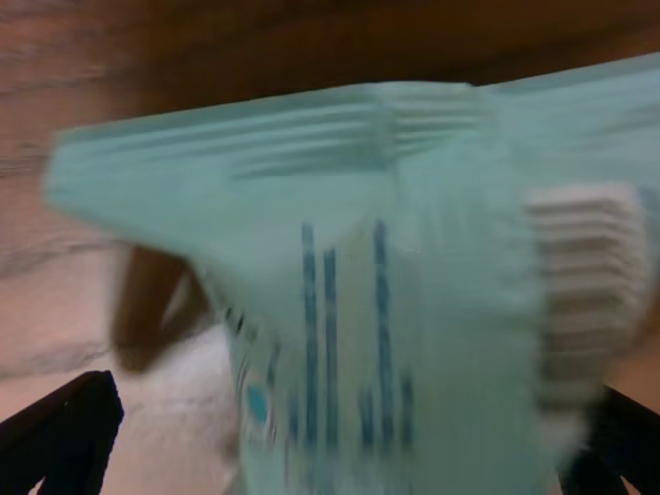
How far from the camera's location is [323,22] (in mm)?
66

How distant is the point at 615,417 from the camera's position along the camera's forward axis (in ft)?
0.251

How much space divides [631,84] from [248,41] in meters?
0.059

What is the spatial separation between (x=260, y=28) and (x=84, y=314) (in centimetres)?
7.0

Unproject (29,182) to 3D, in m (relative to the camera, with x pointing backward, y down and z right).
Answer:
(-0.081, -0.012, -0.055)

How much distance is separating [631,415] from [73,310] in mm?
109

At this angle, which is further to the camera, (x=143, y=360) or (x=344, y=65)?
(x=143, y=360)

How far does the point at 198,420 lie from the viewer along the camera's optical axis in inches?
4.36

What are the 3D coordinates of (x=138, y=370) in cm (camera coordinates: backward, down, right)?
(-10.3, 2.8, -4.4)

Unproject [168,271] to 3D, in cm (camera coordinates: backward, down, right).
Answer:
(-8.9, 0.5, -3.2)

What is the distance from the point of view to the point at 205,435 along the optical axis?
0.114 meters

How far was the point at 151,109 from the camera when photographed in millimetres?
73

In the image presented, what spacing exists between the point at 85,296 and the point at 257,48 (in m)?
0.063

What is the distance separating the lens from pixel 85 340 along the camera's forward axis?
0.099 meters

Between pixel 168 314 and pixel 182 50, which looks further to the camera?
pixel 168 314

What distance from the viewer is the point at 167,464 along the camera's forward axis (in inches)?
4.72

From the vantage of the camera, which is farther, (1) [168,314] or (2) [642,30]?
(1) [168,314]

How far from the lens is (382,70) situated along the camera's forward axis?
2.71 inches

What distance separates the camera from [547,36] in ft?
0.214

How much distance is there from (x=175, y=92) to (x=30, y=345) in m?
0.070

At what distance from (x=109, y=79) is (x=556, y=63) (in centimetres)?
7.0
